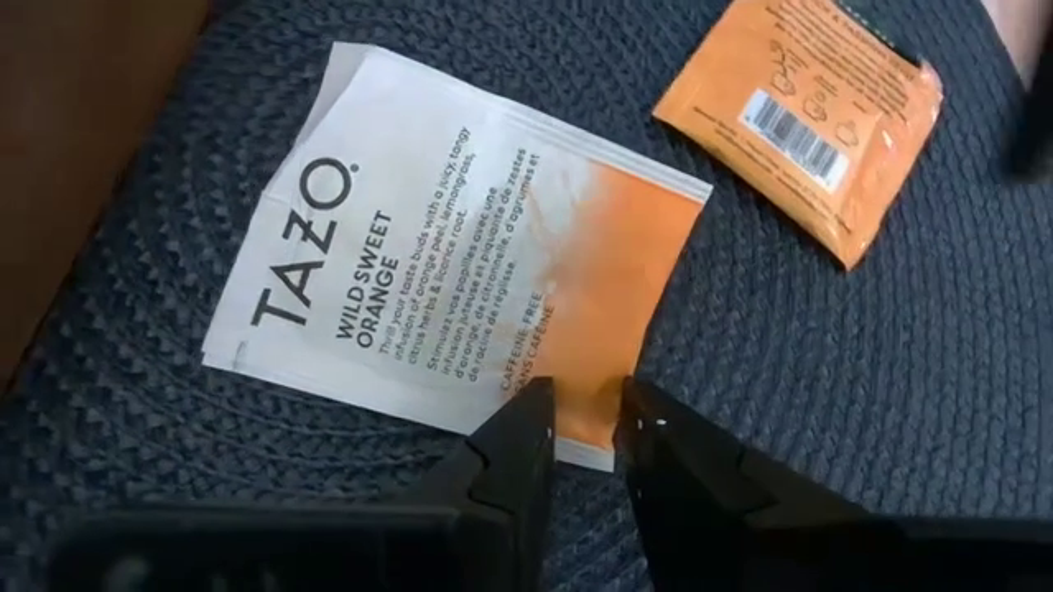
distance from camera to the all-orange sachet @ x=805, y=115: 0.15 m
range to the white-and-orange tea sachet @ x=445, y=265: 0.11 m
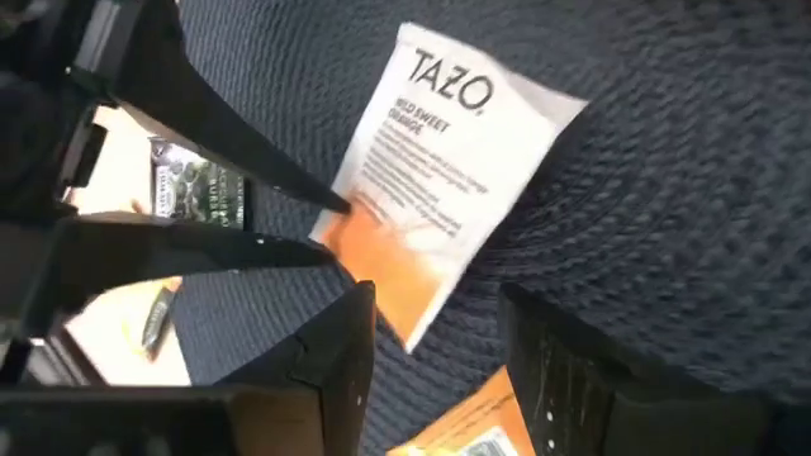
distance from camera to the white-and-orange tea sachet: 0.12 m
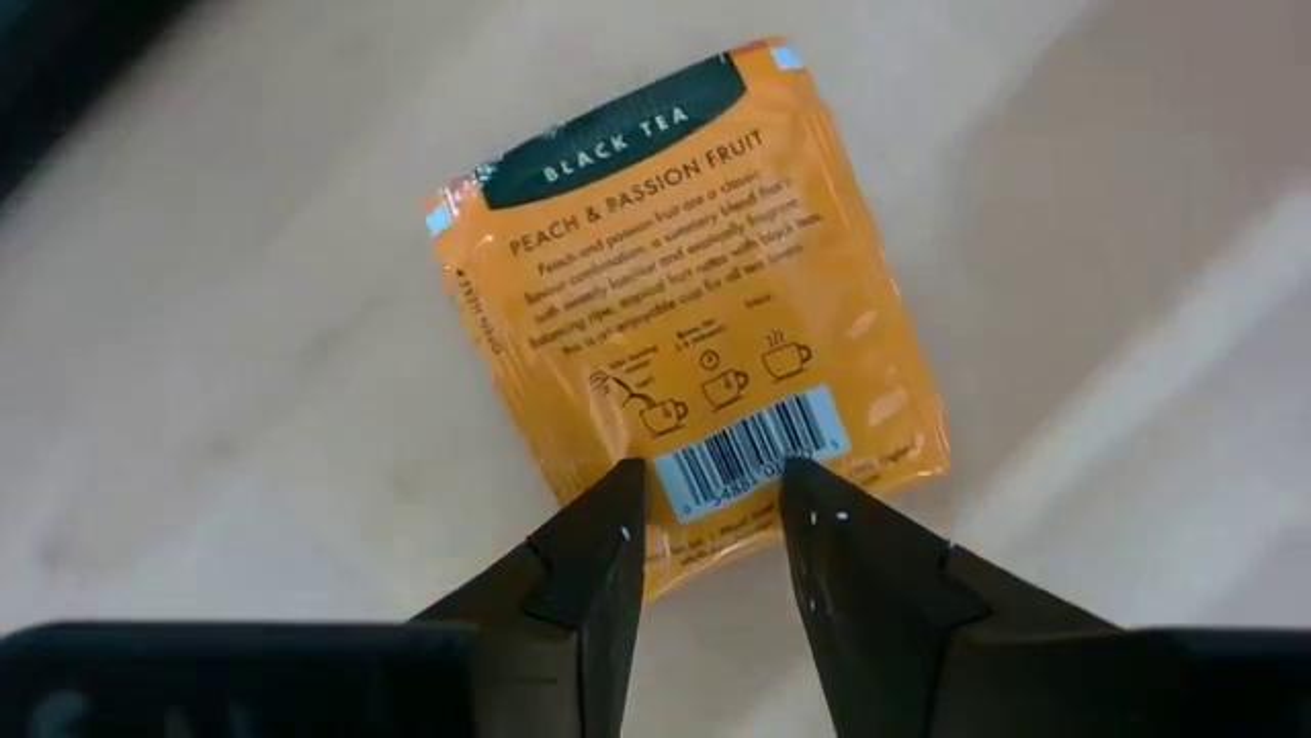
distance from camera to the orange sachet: 0.09 m
